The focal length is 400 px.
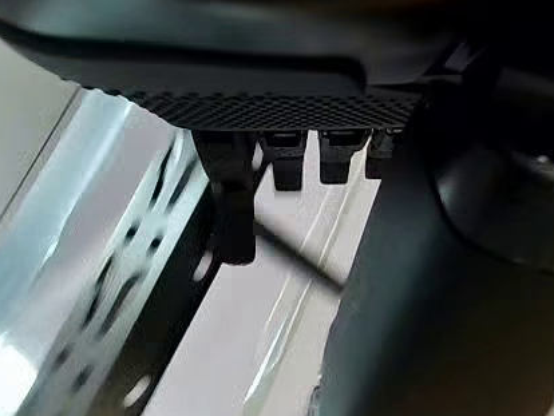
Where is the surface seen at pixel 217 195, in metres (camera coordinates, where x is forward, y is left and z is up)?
(0.132, 0.019, 0.003)

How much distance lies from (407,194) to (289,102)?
0.03 metres

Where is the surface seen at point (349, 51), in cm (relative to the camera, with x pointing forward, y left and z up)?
(5.2, -1.0, 2.0)

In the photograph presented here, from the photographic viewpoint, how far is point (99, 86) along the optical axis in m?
0.07

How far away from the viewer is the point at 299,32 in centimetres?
4.9

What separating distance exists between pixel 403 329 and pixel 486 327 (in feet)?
0.03

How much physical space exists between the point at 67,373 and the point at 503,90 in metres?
0.17

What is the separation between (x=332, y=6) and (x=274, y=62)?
13mm

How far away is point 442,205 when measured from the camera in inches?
1.96

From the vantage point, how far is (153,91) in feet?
0.23

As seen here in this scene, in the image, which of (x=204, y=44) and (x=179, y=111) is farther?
(x=179, y=111)

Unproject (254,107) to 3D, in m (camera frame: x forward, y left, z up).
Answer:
(0.077, 0.004, 0.019)

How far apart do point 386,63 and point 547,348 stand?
42 mm

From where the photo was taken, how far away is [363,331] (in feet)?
0.20

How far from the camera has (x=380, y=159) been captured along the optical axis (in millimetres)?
134

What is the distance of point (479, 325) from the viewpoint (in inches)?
1.92

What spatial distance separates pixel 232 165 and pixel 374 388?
7.8 cm

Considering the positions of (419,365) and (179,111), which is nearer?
(419,365)

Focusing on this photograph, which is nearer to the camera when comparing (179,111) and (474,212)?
(474,212)

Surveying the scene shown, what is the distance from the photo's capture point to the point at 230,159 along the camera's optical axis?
0.389 ft

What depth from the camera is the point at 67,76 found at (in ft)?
0.21
